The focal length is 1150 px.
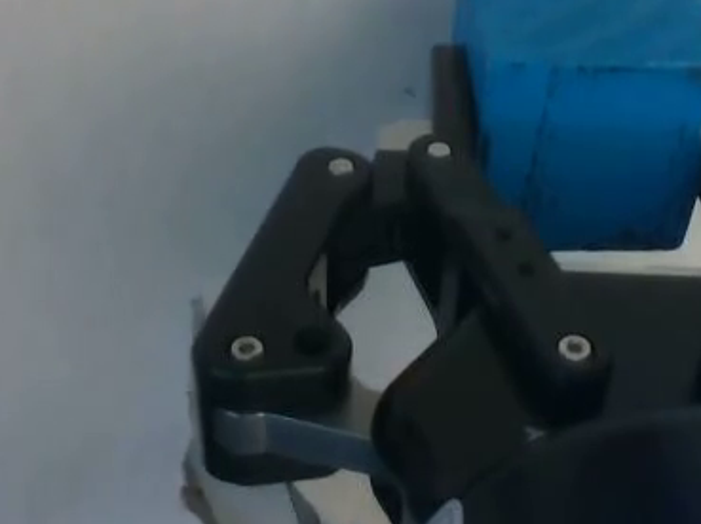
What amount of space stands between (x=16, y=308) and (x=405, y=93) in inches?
5.82

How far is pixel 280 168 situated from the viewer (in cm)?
35.4

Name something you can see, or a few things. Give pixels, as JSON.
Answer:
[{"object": "block", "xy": [589, 99]}]

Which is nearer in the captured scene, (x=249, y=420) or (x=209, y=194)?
(x=249, y=420)

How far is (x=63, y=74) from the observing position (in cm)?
32.8

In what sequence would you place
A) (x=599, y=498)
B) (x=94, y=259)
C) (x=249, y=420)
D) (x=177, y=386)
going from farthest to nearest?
1. (x=177, y=386)
2. (x=94, y=259)
3. (x=249, y=420)
4. (x=599, y=498)

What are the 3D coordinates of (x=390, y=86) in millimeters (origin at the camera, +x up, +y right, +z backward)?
(51, 12, -337)

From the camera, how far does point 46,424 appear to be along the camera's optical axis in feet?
1.387

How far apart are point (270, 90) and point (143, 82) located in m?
0.036

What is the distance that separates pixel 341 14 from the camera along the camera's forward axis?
1.052 feet

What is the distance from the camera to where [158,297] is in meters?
0.386

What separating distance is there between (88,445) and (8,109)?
14.7 cm

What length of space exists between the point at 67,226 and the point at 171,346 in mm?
61

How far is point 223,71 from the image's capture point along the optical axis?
0.330 m

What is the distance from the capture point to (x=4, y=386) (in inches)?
16.10

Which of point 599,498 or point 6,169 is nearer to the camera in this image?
point 599,498

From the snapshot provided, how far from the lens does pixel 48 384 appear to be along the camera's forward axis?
0.410 meters

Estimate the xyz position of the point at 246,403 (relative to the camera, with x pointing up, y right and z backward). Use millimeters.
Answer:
(-19, -14, -153)
